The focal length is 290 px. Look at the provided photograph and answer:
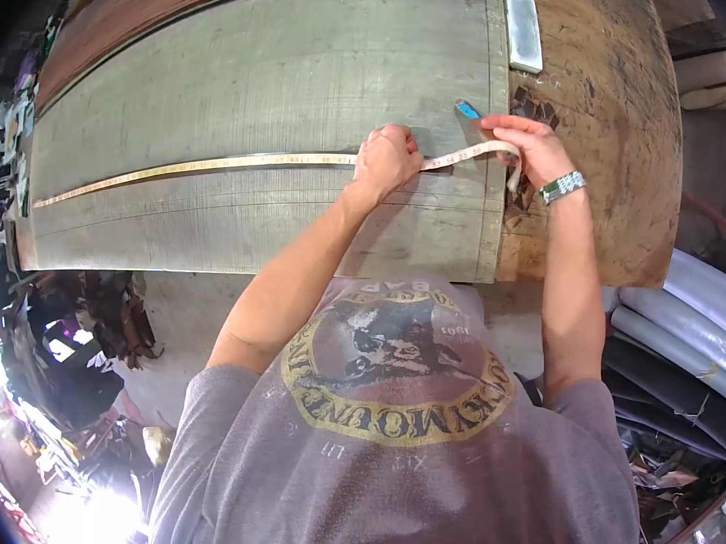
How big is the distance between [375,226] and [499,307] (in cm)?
125.6

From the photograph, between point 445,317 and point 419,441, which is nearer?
point 419,441

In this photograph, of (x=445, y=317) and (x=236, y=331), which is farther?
(x=445, y=317)

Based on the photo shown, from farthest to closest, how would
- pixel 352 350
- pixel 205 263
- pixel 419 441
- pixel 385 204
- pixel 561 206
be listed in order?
1. pixel 205 263
2. pixel 385 204
3. pixel 561 206
4. pixel 352 350
5. pixel 419 441

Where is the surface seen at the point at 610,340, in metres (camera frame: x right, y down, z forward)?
(1.743, 0.473, 1.462)

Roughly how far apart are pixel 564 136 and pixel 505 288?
3.785ft

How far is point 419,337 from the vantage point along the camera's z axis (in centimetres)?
26.5

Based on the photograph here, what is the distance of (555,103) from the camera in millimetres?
381

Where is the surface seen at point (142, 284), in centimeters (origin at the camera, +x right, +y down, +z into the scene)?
(-139.6, 6.2, 144.8)

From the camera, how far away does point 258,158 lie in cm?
44.3

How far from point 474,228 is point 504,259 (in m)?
0.093

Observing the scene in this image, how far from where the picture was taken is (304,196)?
0.457 metres

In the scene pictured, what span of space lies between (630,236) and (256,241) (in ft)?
2.560

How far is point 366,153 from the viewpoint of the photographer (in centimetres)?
35.9

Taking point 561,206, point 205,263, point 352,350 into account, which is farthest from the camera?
point 205,263

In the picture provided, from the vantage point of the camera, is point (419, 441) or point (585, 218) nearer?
point (419, 441)

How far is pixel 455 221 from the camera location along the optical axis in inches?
17.71

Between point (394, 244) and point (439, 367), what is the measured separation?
0.908ft

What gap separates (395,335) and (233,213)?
0.364 metres

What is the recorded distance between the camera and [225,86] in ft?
1.316

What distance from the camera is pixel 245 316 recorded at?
271mm

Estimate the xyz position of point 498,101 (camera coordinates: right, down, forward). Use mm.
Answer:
(215, -283, 379)

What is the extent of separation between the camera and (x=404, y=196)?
44.5cm
